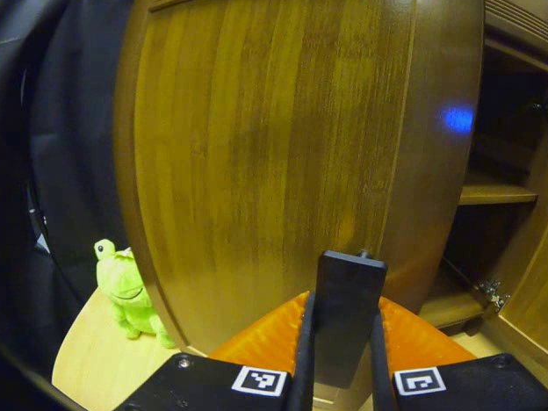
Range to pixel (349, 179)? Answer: 12 cm
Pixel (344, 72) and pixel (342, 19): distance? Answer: 3 cm
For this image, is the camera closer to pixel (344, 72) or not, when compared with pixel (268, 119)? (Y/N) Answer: Y
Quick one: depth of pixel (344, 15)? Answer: 9 cm
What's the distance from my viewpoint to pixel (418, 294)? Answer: 13 cm
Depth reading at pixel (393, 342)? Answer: 9 cm
